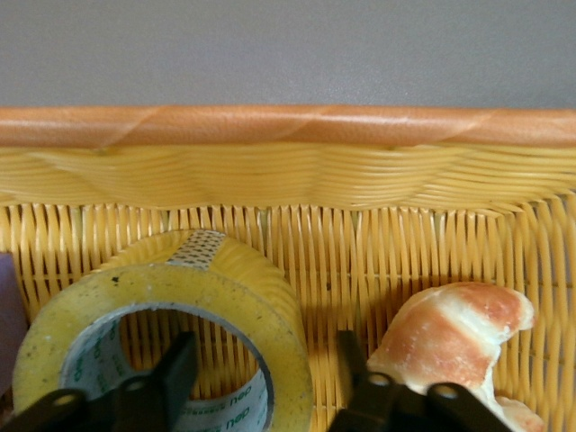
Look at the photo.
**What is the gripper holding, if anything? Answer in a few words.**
Nothing, it looks empty

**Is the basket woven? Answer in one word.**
Yes

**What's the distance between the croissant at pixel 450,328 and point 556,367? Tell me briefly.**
They're about 0.069 m apart.

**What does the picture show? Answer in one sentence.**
A black gripper reaches into a yellow woven basket holding a roll of yellowish tape, a bread-like item that looks like a croissant, and part of a purple object at the left edge.

